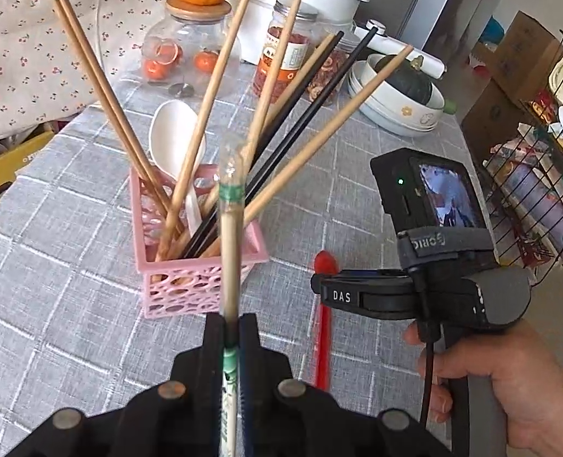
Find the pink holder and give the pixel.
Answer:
[199, 277]

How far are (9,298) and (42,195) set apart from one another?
11.3cm

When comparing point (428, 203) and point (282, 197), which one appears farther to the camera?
point (282, 197)

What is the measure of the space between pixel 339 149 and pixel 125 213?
0.284m

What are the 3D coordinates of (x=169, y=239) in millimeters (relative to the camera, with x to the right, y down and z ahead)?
(-75, 8, 220)

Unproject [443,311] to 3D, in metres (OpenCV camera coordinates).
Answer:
(0.085, 0.042, 0.158)

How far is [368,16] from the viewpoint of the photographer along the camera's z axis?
714mm

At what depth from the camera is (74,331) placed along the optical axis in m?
0.218

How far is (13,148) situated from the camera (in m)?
0.427

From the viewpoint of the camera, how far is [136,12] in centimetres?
48.9

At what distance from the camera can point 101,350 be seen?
0.715 ft

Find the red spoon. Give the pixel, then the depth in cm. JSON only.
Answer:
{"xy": [323, 332], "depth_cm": 28.6}

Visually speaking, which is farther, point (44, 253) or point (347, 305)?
point (44, 253)

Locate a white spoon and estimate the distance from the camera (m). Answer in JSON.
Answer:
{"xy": [175, 135], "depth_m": 0.193}

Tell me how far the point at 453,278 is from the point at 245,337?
0.369ft

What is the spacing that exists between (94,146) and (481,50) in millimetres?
2902

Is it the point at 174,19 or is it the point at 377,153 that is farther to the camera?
the point at 377,153

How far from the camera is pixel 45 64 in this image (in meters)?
0.416

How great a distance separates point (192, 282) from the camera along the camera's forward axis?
0.208 metres

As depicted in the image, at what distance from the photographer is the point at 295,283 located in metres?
0.308
